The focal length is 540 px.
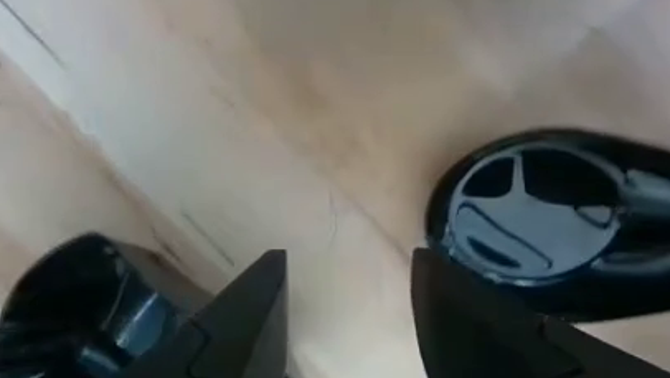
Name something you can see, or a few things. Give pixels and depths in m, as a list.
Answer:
- black plate (99, 289): 0.120 m
- teardrop plate (611, 230): 0.130 m

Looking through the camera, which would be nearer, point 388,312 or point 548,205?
point 548,205

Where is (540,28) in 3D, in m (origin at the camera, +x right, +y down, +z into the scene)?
(0.047, -0.037, 0.126)

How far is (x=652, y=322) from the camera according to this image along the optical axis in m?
0.146

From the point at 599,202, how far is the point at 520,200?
0.018 meters

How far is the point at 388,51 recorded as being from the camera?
0.132 m

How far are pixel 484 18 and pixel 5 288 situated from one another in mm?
167

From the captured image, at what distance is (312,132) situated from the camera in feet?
0.462

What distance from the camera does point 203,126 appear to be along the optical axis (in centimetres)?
14.4

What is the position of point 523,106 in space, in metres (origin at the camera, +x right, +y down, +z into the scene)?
(0.046, -0.020, 0.132)

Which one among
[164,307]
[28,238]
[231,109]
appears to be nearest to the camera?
[164,307]

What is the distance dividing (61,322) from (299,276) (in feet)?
0.207

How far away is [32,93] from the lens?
0.147 meters

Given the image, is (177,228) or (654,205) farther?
(177,228)

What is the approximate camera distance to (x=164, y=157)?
0.148 m

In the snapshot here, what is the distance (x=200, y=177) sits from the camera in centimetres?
14.9

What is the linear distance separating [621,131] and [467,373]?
0.081 metres

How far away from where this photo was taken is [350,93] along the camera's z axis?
0.446ft
